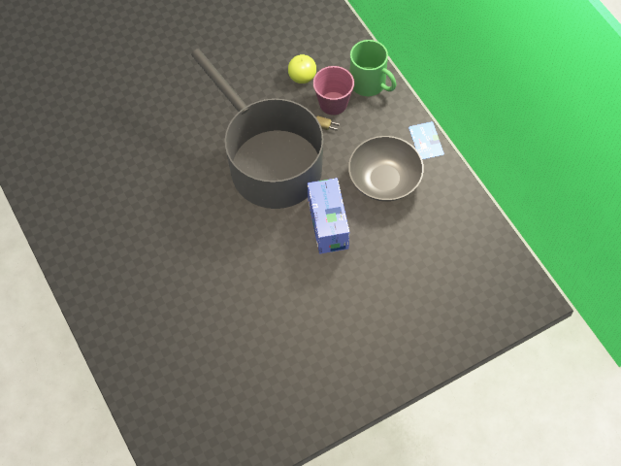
Next, the distance between the cup at 333,88 and the box at 328,216. In feet, please. Round it.
1
For this image, determine the depth of the point at 359,402. In feet, please. Round it.
6
what is distance of the card at 426,140 to the camera
In feet, please. Round it.
7
what depth is the mug at 370,59 at
In feet, please. Round it.
8
What's the distance from my viewpoint to the point at 313,225 in feet? Round it.
7
Work out how far the point at 362,272 is from the camera's viewpoint. In feet, please. Round it.
7
Along the viewing direction, how far away is the box at 328,216 in feet? Round it.
7
how far is it the point at 230,99 to the mug at 370,59
In feet, please. Round it.
1
